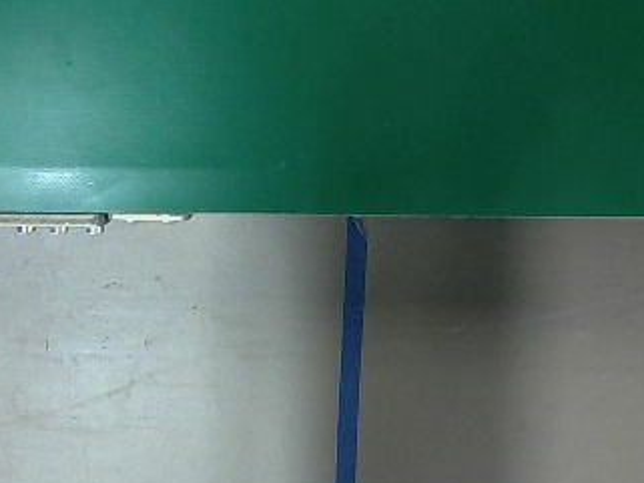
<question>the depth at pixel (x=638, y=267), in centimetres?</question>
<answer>46.2 centimetres</answer>
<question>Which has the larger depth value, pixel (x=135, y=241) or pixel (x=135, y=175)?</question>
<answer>Pixel (x=135, y=241)</answer>
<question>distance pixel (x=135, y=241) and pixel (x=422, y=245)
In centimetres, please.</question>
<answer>14.0 centimetres</answer>
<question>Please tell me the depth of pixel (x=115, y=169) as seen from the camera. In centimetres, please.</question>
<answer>37.3 centimetres</answer>
